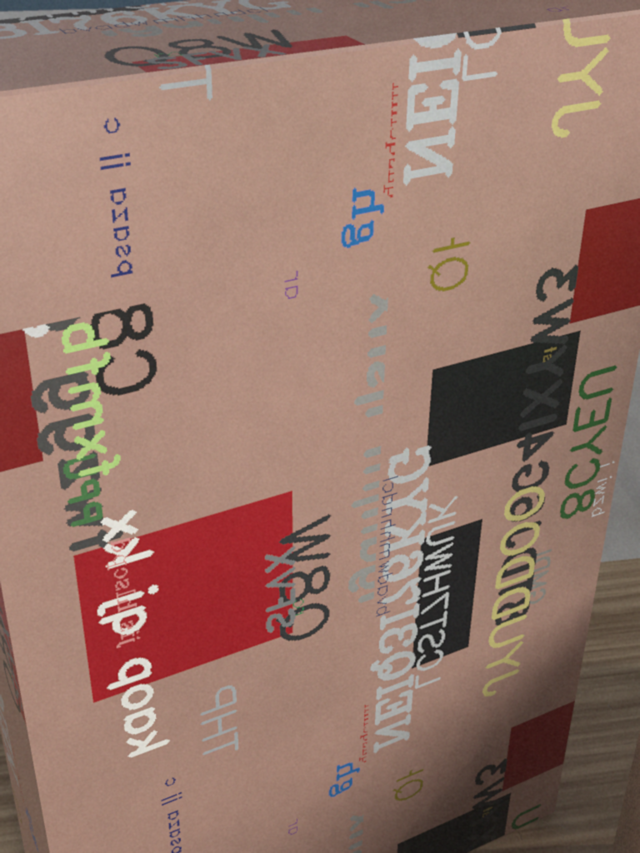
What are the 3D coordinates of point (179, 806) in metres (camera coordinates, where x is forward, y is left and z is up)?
(0.328, 0.040, -0.109)

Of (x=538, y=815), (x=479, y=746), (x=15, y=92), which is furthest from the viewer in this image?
(x=538, y=815)

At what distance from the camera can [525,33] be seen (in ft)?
0.836

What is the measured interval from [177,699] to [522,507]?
0.113 meters

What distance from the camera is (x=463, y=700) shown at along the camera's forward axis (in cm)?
37.0

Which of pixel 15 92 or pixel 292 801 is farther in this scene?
pixel 292 801

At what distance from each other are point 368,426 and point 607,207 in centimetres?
8.3

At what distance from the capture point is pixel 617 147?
0.933 ft

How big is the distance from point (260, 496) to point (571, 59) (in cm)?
12.7

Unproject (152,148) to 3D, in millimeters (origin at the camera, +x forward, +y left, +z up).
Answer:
(226, 33, 55)

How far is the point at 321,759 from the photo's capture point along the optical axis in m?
0.349

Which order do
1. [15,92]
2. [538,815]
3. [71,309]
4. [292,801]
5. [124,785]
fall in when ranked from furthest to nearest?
[538,815] → [292,801] → [124,785] → [71,309] → [15,92]

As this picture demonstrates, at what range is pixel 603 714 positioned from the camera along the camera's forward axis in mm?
476

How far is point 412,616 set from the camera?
33.6 cm

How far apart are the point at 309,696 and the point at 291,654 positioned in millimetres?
20

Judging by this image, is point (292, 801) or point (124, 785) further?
point (292, 801)

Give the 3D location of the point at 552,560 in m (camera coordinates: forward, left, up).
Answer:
(0.355, -0.072, -0.041)

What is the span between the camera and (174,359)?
0.253 metres

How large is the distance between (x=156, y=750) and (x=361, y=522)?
0.084 metres

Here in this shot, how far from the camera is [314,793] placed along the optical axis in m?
0.356

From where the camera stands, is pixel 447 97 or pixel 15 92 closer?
pixel 15 92

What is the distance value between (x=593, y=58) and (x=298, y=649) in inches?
6.76

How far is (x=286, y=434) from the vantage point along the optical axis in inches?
10.98
